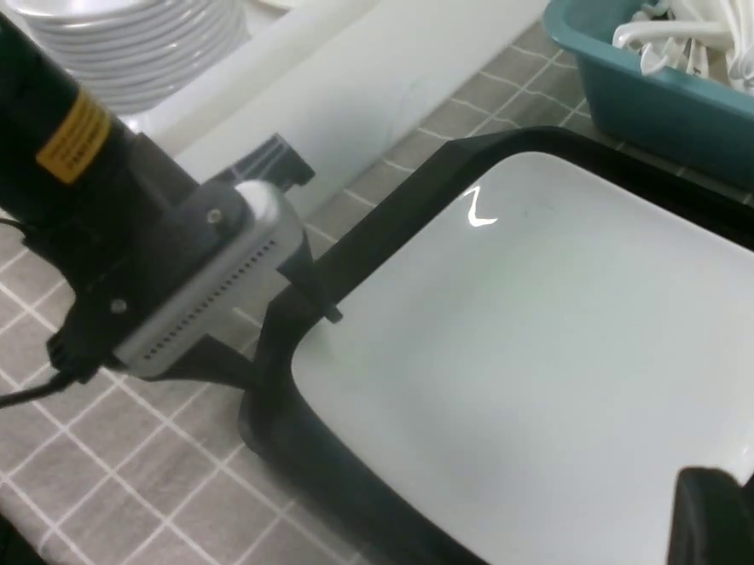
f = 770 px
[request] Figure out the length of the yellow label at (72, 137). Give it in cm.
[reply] Roughly 3.2 cm.
